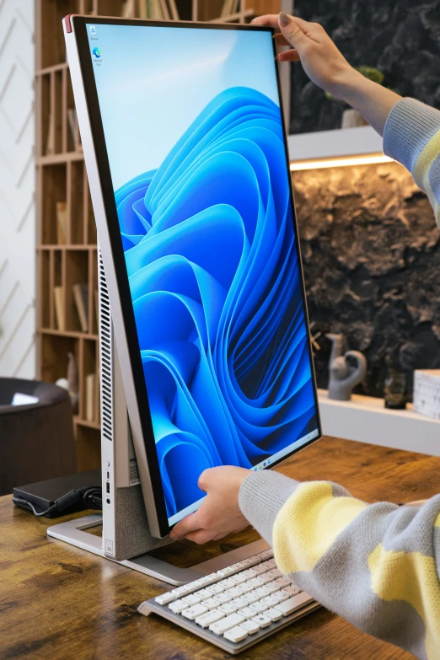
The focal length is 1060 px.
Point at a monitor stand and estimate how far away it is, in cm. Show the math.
Location: (126, 484)
Edges: (100, 256), (151, 575)
Size in the image = sqrt((151 - 100)^2 + (575 - 256)^2) = 323 px
Physical size ≈ 39.0 cm
Distance from the camera = focal length * physical size / size in the image = 1060 * 39.0 / 323 = 128.0 cm
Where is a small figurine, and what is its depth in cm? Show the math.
Location: (344, 369)
Edges: (342, 335), (346, 400)
Size in the image = sqrt((346 - 342)^2 + (400 - 335)^2) = 65 px
Physical size ≈ 20.0 cm
Distance from the camera = focal length * physical size / size in the image = 1060 * 20.0 / 65 = 326.2 cm
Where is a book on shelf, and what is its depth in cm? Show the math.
Location: (82, 303)
Edges: (79, 282), (84, 331)
Size in the image = sqrt((84 - 79)^2 + (331 - 282)^2) = 49 px
Physical size ≈ 19.9 cm
Distance from the camera = focal length * physical size / size in the image = 1060 * 19.9 / 49 = 430.5 cm
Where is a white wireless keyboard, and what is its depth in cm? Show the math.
Location: (234, 603)
Edges: (138, 610), (310, 597)
Size in the image = sqrt((310 - 138)^2 + (610 - 597)^2) = 172 px
Physical size ≈ 19.0 cm
Distance from the camera = focal length * physical size / size in the image = 1060 * 19.0 / 172 = 117.1 cm
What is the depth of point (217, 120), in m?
1.356
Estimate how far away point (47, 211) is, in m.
4.491
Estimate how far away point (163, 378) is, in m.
1.243
